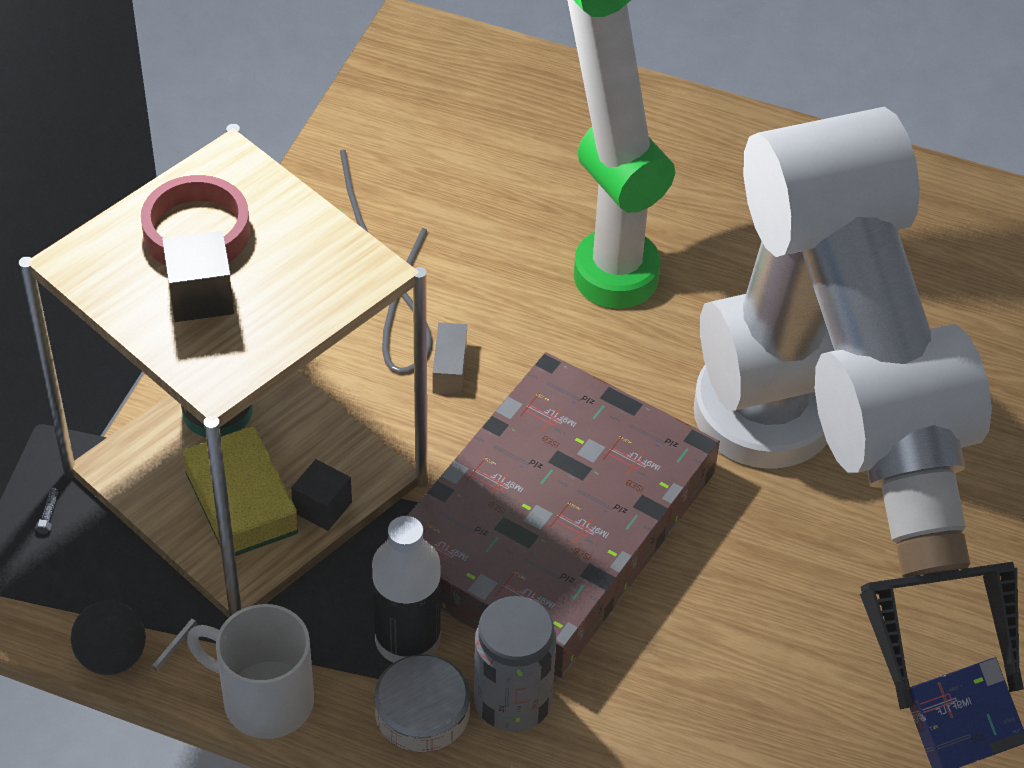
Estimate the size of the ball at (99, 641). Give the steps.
Actual size: about 6.6 cm
Edge pixels: (74, 654), (141, 621)
Size in the image = sqrt((141 - 74)^2 + (654 - 621)^2) = 75 px
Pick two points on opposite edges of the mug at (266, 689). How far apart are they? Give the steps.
Actual size: about 11.9 cm
Edge pixels: (238, 611), (284, 735)
Size in the image = sqrt((284 - 238)^2 + (735 - 611)^2) = 132 px
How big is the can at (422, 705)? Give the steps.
Actual size: about 8.8 cm
Edge pixels: (422, 654), (422, 751)
Size in the image = 751 - 654 = 97 px
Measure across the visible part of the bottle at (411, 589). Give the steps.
Actual size: about 5.8 cm
Edge pixels: (373, 589), (439, 589)
Size in the image = 439 - 373 = 66 px
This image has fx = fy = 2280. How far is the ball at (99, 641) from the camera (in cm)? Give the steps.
Depth = focal length * actual size / size in the image = 2280 * 6.6 / 75 = 200.6 cm
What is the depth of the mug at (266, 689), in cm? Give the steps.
Depth = focal length * actual size / size in the image = 2280 * 11.9 / 132 = 205.5 cm
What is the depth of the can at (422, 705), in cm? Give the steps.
Depth = focal length * actual size / size in the image = 2280 * 8.8 / 97 = 206.8 cm
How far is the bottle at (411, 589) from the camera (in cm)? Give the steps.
Depth = focal length * actual size / size in the image = 2280 * 5.8 / 66 = 200.4 cm
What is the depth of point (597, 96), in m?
2.129
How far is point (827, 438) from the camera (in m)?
2.010
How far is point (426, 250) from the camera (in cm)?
240.1
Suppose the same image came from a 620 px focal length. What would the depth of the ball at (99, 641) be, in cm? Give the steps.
Depth = focal length * actual size / size in the image = 620 * 6.6 / 75 = 54.6 cm
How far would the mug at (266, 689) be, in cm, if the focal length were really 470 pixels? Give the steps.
Depth = focal length * actual size / size in the image = 470 * 11.9 / 132 = 42.4 cm
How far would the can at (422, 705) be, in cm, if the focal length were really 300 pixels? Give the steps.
Depth = focal length * actual size / size in the image = 300 * 8.8 / 97 = 27.2 cm
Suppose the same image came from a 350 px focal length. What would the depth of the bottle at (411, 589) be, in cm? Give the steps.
Depth = focal length * actual size / size in the image = 350 * 5.8 / 66 = 30.8 cm
